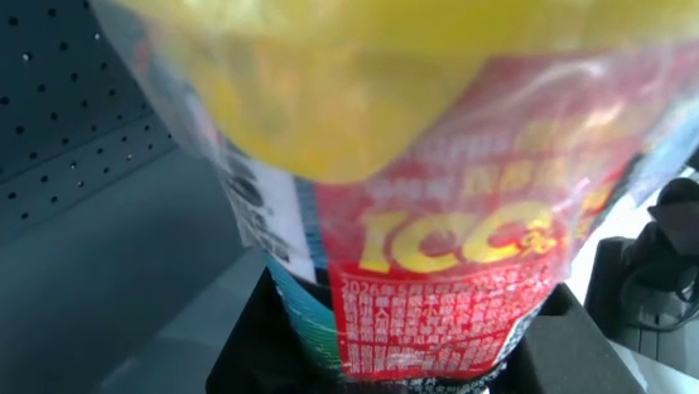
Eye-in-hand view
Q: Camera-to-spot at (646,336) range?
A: 18.2 inches.
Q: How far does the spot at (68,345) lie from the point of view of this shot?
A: 10.7 inches.
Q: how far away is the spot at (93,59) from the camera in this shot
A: 12.1 inches.
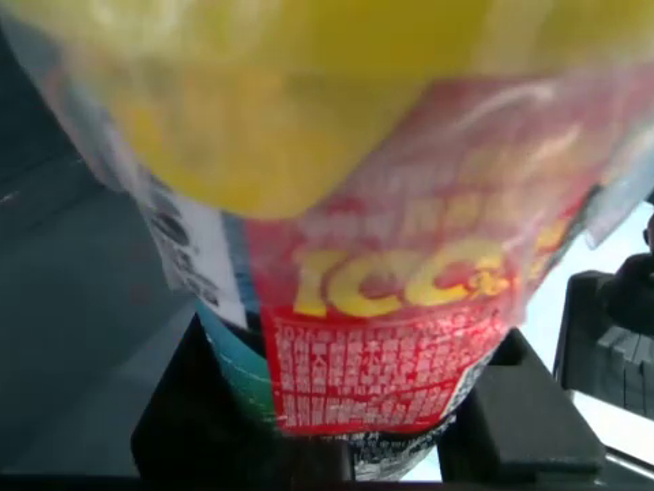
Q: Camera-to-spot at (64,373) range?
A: 10.8 inches.
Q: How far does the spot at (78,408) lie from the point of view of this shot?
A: 10.4 inches.
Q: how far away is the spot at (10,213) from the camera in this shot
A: 12.9 inches.
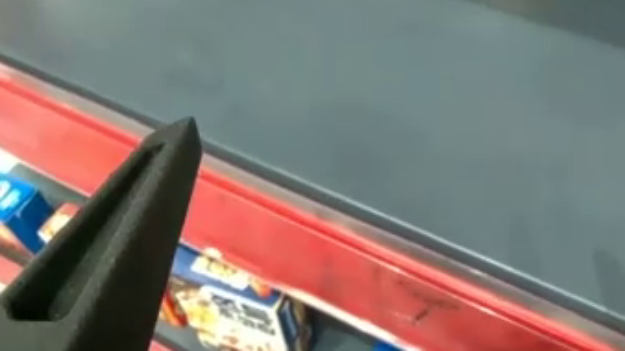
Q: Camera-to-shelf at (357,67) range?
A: 12.1 inches.
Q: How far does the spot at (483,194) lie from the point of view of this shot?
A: 9.6 inches.
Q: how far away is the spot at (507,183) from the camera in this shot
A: 9.7 inches.
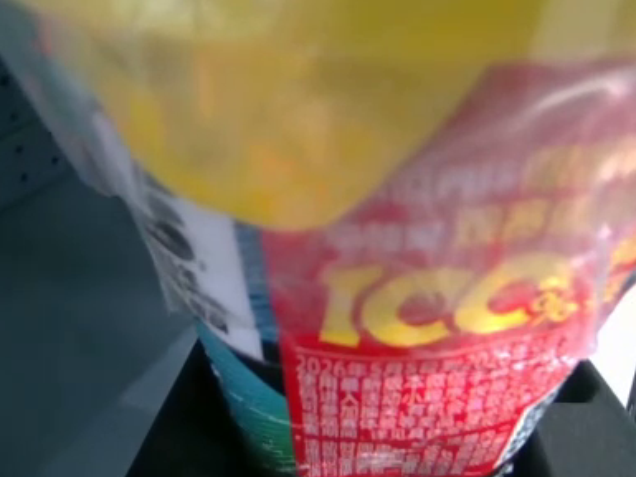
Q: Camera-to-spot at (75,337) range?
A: 11.8 inches.
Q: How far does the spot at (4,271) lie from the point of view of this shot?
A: 12.3 inches.
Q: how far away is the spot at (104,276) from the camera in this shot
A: 13.1 inches.
